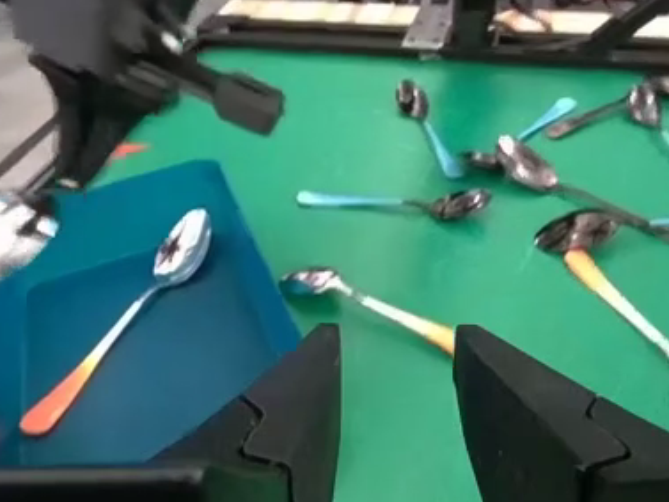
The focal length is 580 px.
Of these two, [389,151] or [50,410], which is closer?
[50,410]

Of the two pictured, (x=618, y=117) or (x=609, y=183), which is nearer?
(x=609, y=183)

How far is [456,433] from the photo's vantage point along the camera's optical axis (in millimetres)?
343

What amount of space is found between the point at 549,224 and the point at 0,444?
1.355 feet

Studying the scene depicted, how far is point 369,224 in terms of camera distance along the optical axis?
495 millimetres

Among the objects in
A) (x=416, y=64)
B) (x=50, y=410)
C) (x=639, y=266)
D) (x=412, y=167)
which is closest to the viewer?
(x=50, y=410)

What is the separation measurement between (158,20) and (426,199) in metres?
0.315

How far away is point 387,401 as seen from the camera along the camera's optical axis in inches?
14.26

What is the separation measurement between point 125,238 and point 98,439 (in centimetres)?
17.6

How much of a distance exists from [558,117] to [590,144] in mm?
53

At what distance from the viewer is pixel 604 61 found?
2.190 feet

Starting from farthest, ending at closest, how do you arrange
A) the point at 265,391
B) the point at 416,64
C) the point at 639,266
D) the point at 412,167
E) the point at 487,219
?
the point at 416,64 → the point at 412,167 → the point at 487,219 → the point at 639,266 → the point at 265,391

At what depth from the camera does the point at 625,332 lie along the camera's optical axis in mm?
388

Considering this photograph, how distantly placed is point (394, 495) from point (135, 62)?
0.872 ft

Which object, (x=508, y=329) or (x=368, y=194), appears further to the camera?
(x=368, y=194)

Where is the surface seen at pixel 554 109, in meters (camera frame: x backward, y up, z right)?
(-0.604, 0.151, 0.234)

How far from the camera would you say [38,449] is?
351 mm

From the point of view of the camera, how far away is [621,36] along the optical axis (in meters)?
0.660

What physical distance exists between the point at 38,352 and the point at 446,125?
432 mm

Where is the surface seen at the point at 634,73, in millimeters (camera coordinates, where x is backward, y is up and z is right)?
(-659, 207, 349)

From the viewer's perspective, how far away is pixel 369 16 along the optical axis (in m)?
0.818

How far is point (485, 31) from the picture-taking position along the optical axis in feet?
2.254

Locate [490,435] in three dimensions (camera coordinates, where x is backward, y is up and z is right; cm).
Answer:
(-8.6, -2.8, 2.4)
